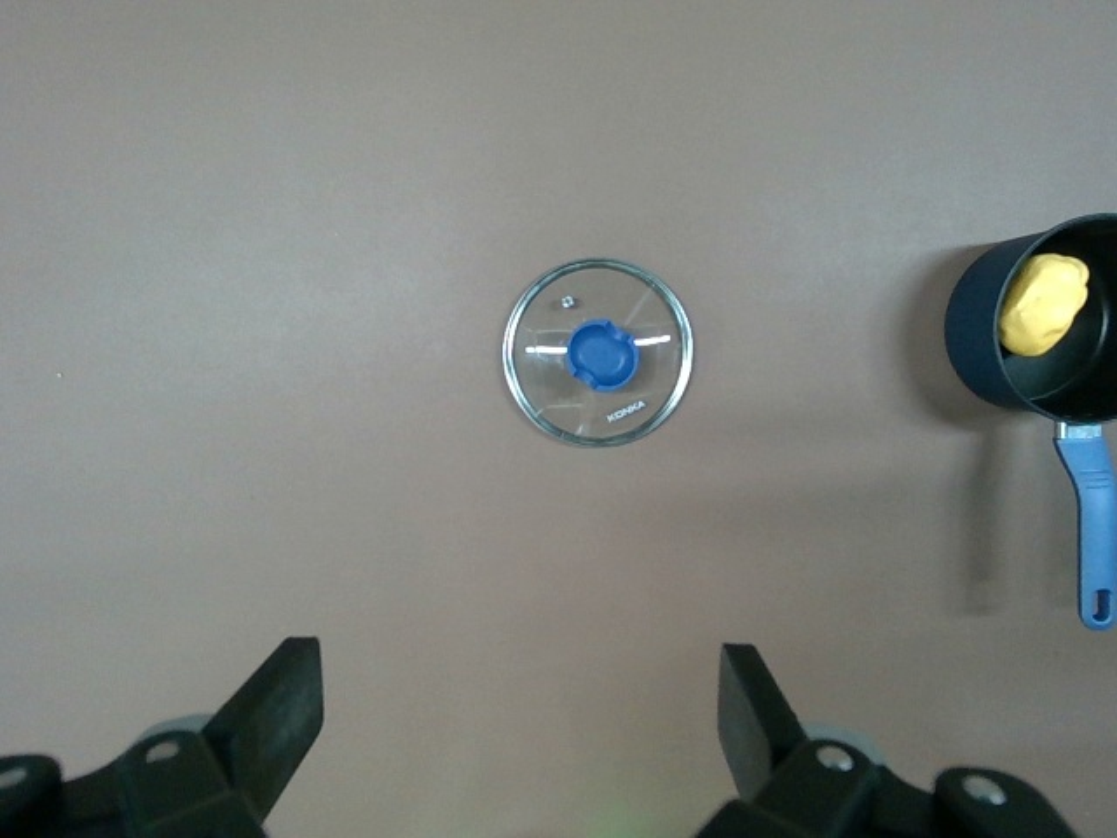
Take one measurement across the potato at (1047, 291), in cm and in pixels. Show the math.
Real size: about 9.0 cm
Endpoints: (1016, 355), (1066, 256)
Size in the image = sqrt((1066 - 1016)^2 + (355 - 256)^2) = 111 px
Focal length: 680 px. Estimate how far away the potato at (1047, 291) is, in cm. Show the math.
Depth = focal length * real size / size in the image = 680 * 9.0 / 111 = 55.1 cm
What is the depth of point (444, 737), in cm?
67.3
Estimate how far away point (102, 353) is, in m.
0.62
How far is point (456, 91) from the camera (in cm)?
59.8
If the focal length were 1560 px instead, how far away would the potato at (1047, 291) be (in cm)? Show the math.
Depth = focal length * real size / size in the image = 1560 * 9.0 / 111 = 126.5 cm
